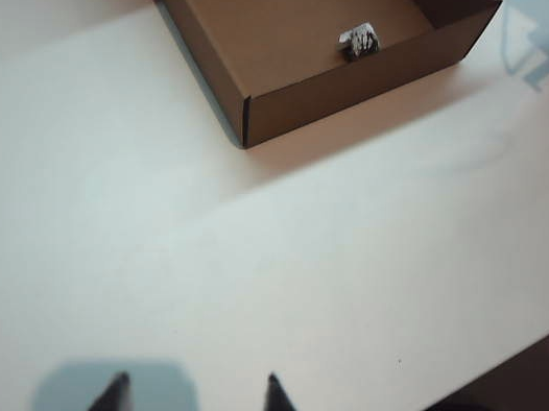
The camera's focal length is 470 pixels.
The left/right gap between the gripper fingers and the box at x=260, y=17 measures 0.8 inches to the right.
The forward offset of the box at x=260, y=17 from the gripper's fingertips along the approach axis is 14.7 inches.
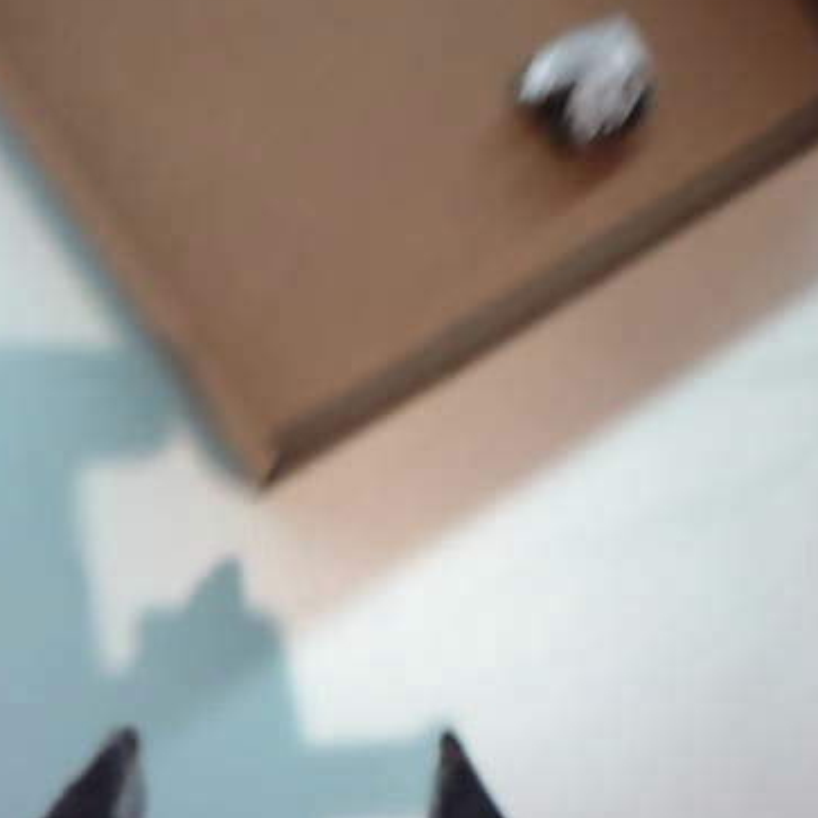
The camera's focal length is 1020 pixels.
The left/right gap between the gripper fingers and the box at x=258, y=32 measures 1.0 inches to the left.
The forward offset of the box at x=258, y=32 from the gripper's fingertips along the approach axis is 8.0 inches.
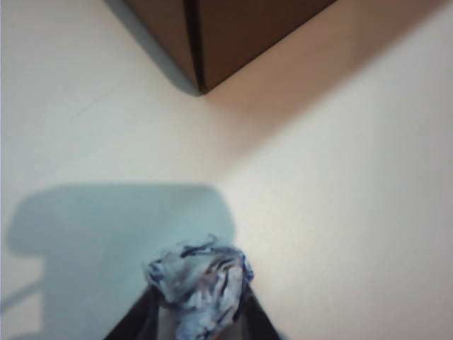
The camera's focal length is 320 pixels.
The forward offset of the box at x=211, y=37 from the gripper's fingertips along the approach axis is 1.8 inches.
